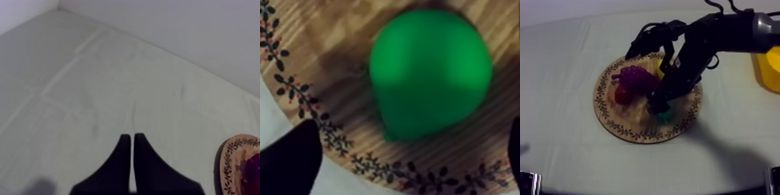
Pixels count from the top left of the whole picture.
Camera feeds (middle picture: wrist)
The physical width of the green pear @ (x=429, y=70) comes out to 0.06 meters.
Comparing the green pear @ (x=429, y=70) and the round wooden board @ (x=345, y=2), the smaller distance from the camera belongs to the green pear.
